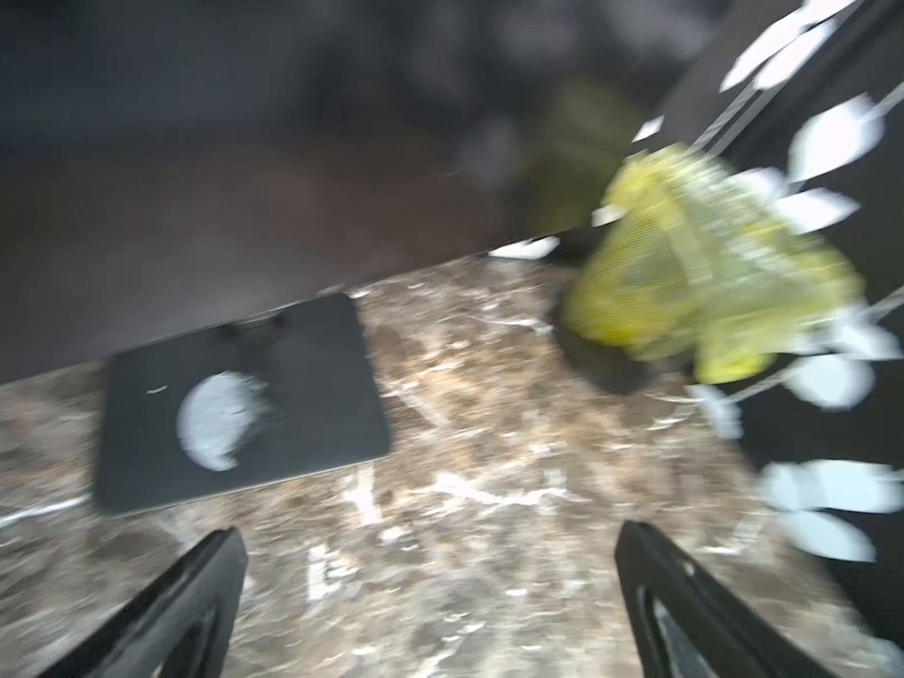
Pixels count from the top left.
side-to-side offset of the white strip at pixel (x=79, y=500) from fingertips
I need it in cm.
About 26.4 centimetres left.
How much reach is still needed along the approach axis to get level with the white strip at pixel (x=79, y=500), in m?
Approximately 0.142 metres.
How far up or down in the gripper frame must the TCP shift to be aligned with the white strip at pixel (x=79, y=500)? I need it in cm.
Go 15.3 centimetres down.
